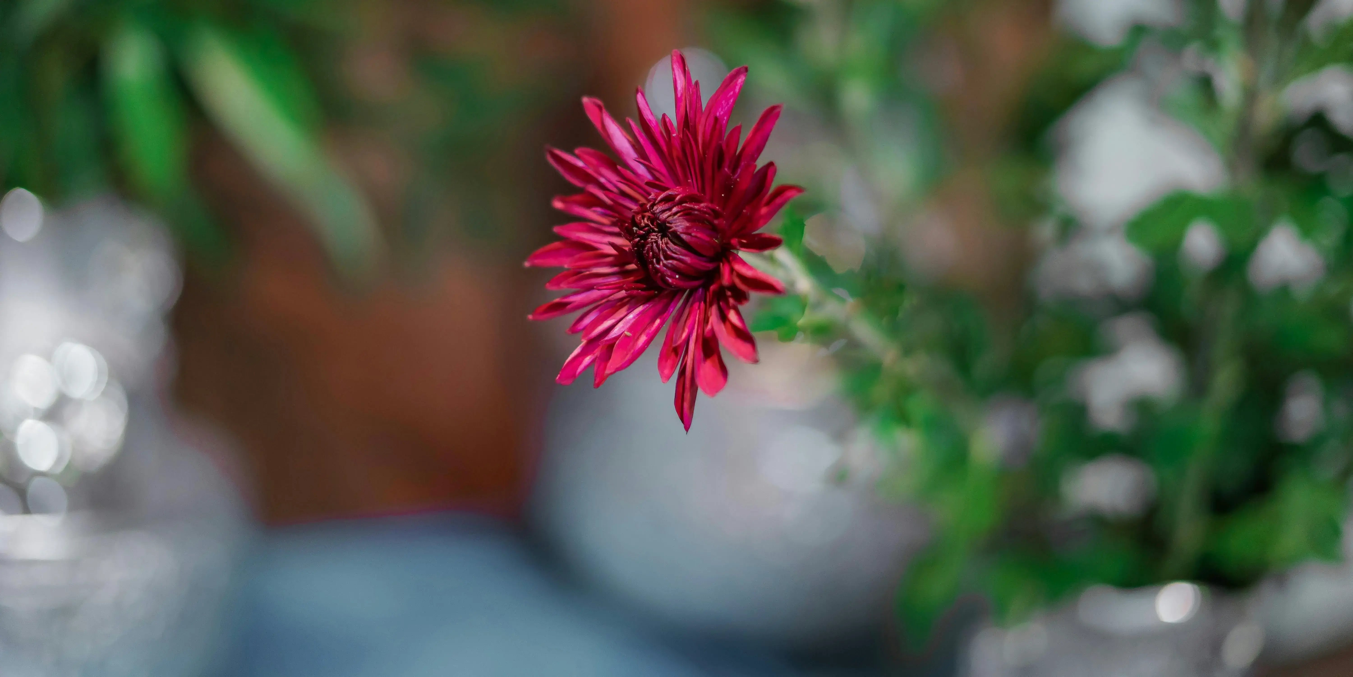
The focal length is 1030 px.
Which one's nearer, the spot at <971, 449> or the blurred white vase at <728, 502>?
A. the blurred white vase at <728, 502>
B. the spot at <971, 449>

B. the spot at <971, 449>

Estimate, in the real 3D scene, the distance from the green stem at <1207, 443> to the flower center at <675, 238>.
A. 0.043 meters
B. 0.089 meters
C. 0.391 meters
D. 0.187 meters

D. 0.187 meters

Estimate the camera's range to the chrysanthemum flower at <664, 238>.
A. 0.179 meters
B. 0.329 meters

A. 0.179 meters

